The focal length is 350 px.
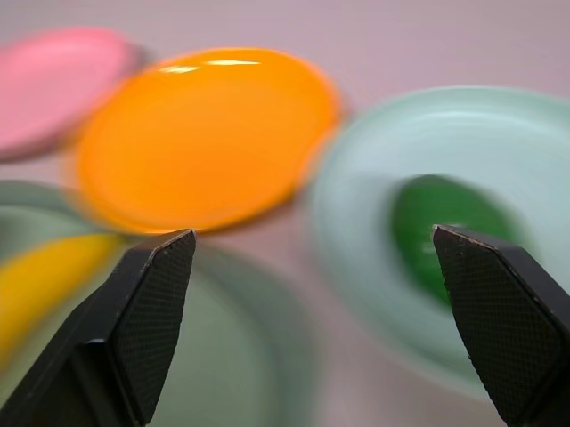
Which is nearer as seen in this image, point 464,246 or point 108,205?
point 464,246

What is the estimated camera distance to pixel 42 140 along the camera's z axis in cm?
28.4

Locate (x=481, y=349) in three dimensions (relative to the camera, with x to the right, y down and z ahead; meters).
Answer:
(0.045, 0.031, 0.078)

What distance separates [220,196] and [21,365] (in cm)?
13.4

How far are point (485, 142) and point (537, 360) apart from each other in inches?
7.58

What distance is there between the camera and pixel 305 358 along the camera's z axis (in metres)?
0.160

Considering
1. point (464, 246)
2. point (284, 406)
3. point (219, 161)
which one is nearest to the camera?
point (464, 246)

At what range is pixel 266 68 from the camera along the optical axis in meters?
0.295

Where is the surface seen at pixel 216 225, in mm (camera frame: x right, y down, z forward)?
(-38, 7, 208)

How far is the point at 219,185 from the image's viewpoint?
0.753ft

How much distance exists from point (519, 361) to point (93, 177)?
0.253 meters

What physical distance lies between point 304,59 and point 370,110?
0.353 ft

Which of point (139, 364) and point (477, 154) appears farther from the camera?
point (477, 154)

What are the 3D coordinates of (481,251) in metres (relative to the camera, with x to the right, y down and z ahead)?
(0.045, 0.009, 0.078)

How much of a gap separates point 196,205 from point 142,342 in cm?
16.2

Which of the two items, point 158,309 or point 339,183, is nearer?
point 158,309

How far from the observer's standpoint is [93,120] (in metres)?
0.276

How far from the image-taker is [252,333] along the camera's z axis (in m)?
0.169

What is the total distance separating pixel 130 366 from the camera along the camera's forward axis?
0.202ft

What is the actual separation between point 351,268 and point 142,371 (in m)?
0.132

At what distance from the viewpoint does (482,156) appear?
0.702ft

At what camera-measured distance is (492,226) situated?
17.2cm

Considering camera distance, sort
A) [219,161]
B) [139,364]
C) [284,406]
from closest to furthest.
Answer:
[139,364] → [284,406] → [219,161]
